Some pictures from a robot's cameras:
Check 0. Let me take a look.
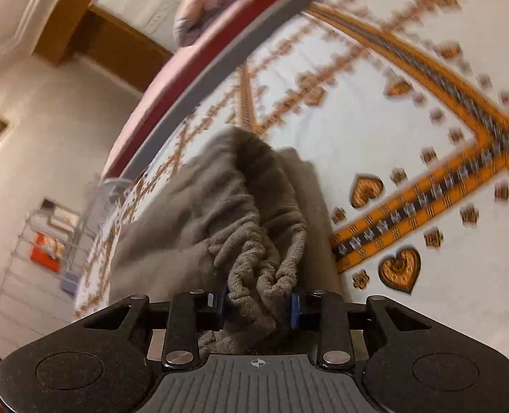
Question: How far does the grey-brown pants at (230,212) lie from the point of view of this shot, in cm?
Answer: ~13.7 cm.

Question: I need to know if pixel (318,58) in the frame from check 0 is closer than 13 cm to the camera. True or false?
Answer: False.

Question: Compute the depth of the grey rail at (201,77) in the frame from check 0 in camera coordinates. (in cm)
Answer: ~94.0 cm.

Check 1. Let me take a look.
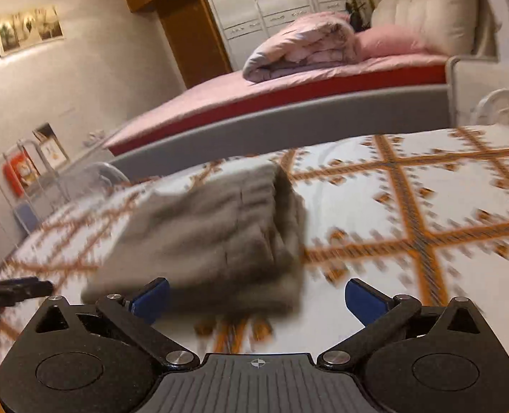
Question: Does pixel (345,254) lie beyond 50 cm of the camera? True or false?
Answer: False.

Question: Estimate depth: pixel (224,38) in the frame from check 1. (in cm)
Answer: ~319.6 cm.

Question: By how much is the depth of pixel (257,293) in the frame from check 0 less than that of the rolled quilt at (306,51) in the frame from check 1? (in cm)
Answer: 87.8 cm.

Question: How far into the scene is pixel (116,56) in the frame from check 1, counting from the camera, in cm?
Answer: ~284.8 cm.

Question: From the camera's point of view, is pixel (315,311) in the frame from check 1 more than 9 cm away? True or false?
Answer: True.

